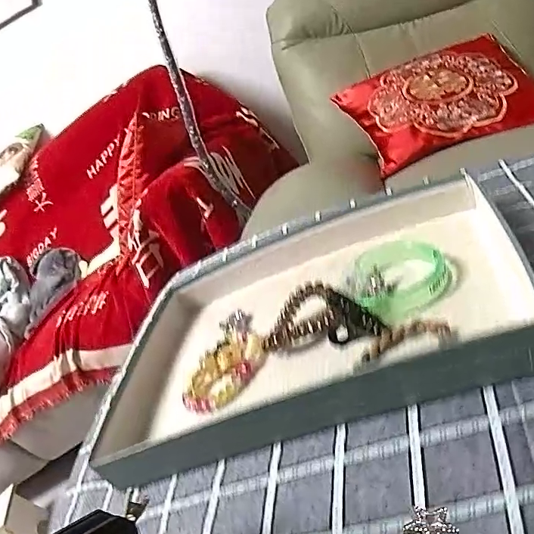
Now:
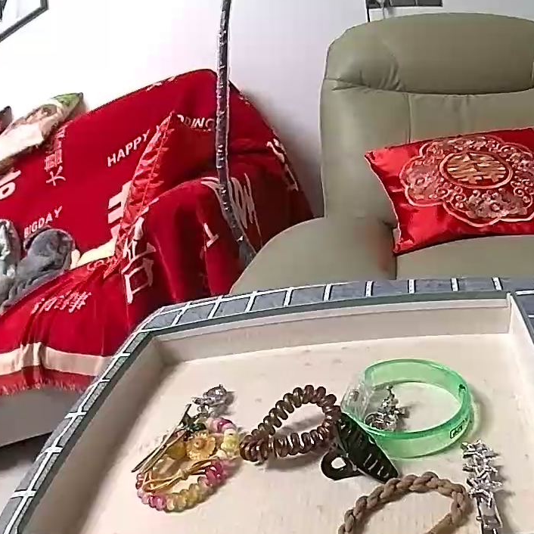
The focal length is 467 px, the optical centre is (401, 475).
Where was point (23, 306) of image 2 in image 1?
[47, 324]
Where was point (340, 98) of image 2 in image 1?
[292, 55]
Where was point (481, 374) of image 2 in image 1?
[454, 244]
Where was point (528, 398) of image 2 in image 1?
[497, 251]
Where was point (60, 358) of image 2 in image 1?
[95, 357]
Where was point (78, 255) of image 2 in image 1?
[85, 264]
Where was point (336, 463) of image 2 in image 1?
[340, 333]
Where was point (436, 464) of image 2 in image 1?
[422, 315]
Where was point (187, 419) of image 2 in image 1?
[216, 339]
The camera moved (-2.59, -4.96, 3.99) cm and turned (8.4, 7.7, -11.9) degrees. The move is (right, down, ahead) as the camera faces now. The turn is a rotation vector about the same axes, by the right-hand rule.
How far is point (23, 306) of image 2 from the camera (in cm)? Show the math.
Match in image 1: (47, 324)
Lens distortion: too large to triangulate
Depth by eye ≈ 85.9 cm
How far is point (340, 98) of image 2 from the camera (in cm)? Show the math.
Match in image 1: (292, 55)
Lens distortion: too large to triangulate
Depth by eye ≈ 87.7 cm
